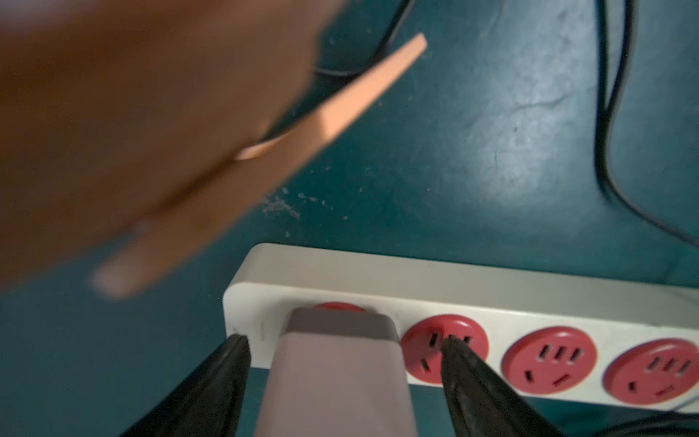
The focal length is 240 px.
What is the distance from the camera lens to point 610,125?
9.5cm

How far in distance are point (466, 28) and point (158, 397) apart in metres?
0.259

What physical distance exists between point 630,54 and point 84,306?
0.273 metres

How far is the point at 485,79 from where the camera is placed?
0.297ft

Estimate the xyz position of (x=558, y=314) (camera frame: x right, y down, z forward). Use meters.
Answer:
(0.083, 0.038, 0.096)

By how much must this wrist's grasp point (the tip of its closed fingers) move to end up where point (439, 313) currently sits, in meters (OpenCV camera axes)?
(0.037, -0.013, 0.001)

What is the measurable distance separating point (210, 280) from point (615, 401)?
0.201 metres

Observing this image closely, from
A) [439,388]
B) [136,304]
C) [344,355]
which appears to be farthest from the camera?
[439,388]

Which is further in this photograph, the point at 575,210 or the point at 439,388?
the point at 439,388

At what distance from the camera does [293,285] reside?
0.095 m

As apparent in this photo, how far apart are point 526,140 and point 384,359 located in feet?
0.312

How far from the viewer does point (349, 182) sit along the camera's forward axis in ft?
0.350

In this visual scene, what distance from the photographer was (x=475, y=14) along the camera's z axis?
8.3 cm

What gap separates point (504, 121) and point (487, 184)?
0.024m

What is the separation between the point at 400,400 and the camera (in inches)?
2.57

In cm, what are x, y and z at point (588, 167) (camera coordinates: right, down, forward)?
(10.1, -1.7, 10.2)

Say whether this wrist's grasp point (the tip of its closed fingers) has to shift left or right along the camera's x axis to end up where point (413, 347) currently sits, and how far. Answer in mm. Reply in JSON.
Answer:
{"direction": "right", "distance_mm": 27}

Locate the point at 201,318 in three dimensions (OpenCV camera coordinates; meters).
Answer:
(-0.082, 0.057, 0.138)

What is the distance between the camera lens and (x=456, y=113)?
3.75 inches

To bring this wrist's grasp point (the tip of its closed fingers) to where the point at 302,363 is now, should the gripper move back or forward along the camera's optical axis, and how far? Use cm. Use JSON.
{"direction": "back", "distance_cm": 2.4}

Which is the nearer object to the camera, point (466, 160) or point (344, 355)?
point (344, 355)

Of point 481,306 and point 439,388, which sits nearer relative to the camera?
point 481,306

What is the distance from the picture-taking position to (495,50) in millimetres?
87

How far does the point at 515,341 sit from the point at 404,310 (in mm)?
49

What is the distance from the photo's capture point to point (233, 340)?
0.090m

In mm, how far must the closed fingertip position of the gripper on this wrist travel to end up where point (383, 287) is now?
27

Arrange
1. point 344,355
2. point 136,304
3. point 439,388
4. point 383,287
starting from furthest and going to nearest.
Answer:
1. point 439,388
2. point 136,304
3. point 383,287
4. point 344,355
